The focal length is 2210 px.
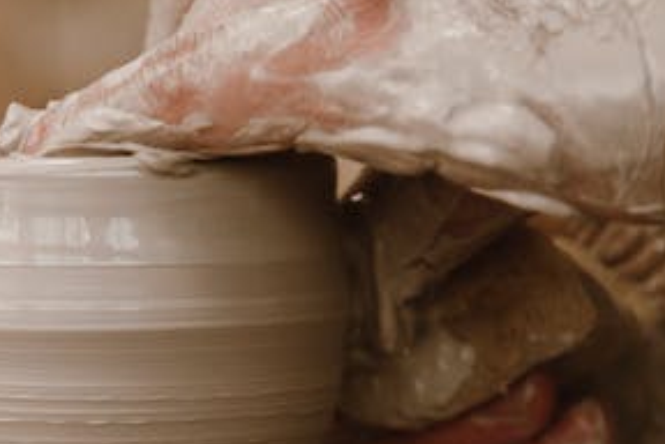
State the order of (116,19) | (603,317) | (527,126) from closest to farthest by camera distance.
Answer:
(527,126) → (603,317) → (116,19)

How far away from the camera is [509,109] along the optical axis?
101 cm

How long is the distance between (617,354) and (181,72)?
1.57 ft

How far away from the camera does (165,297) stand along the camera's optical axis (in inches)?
41.6

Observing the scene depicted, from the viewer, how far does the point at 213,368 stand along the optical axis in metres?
1.07

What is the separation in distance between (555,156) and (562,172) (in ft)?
0.04

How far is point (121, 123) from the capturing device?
42.0 inches

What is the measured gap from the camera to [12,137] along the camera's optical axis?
1139 millimetres

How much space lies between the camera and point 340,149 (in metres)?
1.04

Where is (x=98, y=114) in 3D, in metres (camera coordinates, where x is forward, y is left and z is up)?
(1.08, 0.11, 0.05)

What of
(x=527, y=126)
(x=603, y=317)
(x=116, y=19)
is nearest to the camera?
(x=527, y=126)

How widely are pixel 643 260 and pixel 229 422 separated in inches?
20.4

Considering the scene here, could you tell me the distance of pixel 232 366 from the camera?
108 cm

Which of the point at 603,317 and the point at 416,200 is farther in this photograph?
the point at 603,317

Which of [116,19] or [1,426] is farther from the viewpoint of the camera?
[116,19]

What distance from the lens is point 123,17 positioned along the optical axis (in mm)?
3564

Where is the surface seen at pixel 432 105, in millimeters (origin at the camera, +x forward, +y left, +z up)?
(1015, -46, 53)

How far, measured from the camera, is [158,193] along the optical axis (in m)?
1.06

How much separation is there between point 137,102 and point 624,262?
0.55 meters

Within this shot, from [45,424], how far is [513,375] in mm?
284

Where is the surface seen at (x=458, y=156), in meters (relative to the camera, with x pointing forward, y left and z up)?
(1.02, -0.06, 0.03)

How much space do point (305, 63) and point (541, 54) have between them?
0.11m

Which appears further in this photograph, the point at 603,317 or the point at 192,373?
the point at 603,317
